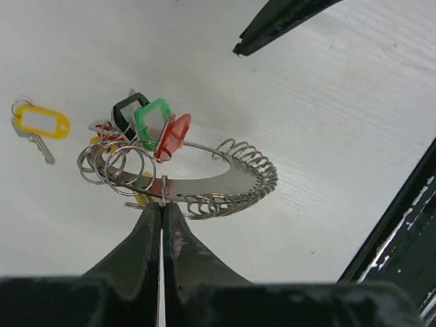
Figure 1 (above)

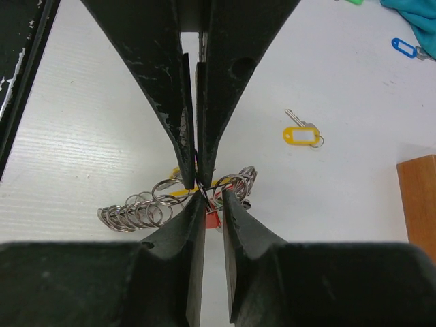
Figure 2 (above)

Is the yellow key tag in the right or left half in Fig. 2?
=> right
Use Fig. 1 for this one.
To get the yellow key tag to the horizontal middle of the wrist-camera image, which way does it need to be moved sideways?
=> right
